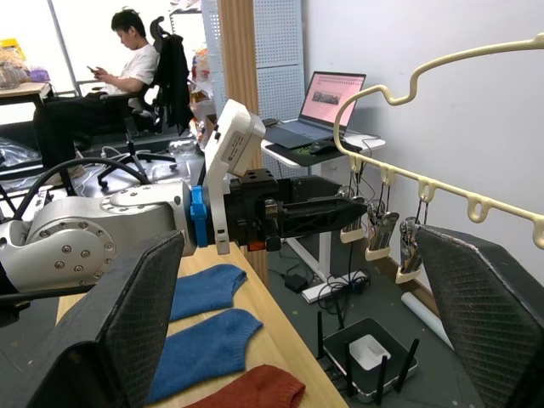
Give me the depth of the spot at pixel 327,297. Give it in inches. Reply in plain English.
About 52.0 in.
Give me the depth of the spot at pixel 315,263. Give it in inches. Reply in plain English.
About 56.8 in.
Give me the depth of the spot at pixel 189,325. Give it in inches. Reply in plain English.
About 17.2 in.
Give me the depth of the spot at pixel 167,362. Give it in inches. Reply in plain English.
About 14.9 in.
